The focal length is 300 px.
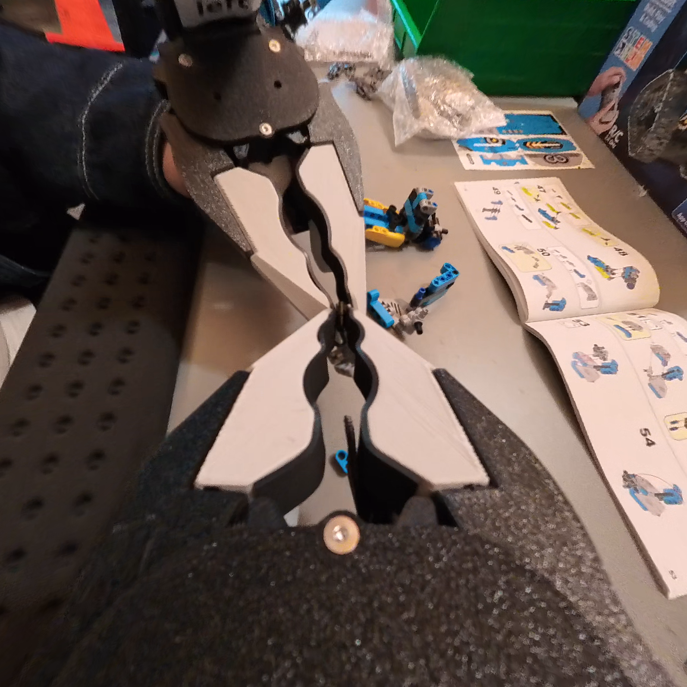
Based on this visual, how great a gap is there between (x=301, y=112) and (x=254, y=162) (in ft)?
0.115

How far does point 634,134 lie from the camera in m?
0.355

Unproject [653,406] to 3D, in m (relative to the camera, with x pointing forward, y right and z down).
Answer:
(0.217, 0.225, 0.046)

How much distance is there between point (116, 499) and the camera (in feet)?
0.529

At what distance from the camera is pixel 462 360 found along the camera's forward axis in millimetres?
235

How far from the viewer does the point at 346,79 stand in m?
0.430

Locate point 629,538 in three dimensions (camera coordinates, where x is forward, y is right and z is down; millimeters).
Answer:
(184, 176, 120)

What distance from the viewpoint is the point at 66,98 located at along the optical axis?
0.684 feet

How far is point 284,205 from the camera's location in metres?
0.183

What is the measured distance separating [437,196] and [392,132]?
0.405 feet

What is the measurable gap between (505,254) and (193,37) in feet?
0.863

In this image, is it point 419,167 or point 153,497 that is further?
point 419,167

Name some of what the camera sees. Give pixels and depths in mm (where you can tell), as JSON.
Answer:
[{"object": "short black pin", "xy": [340, 311]}, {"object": "blue-grey sub-assembly", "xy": [417, 300], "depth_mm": 233}, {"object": "blue-yellow model", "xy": [405, 221], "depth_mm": 275}, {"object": "open booklet", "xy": [607, 372], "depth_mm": 223}]

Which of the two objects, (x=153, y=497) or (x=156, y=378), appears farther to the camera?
(x=156, y=378)

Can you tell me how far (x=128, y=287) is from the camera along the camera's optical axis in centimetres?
22.2

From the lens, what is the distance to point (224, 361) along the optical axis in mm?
221

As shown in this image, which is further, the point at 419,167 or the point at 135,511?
the point at 419,167

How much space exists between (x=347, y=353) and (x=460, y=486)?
106 millimetres
